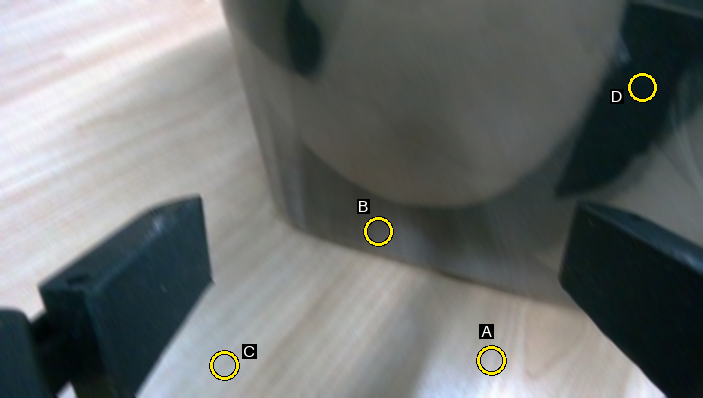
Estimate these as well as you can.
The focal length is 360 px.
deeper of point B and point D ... point B
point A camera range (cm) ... 13.7
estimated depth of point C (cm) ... 12.4
